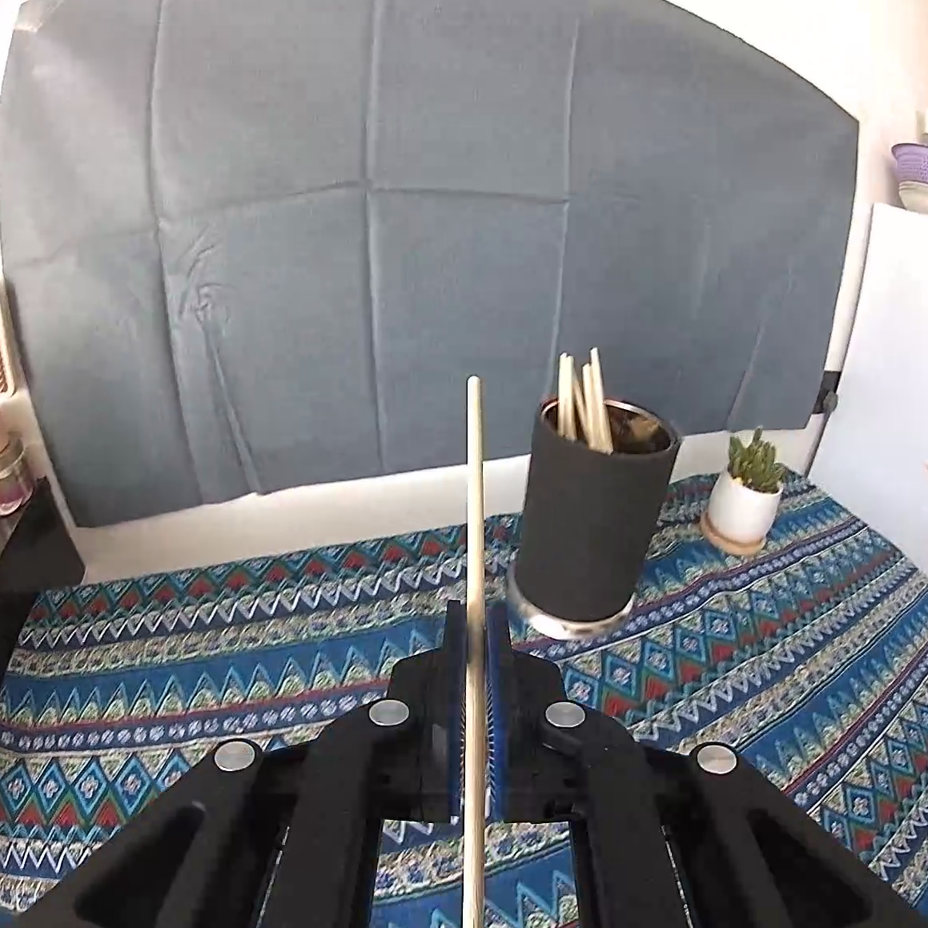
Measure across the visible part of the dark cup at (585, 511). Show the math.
True size ≈ 19.5 cm
Endpoints: (552, 635), (615, 401)
Size in pixels = √((615 − 552)² + (635 − 401)²) = 242 px
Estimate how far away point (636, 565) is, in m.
0.369
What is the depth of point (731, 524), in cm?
47.3
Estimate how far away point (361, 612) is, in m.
0.391
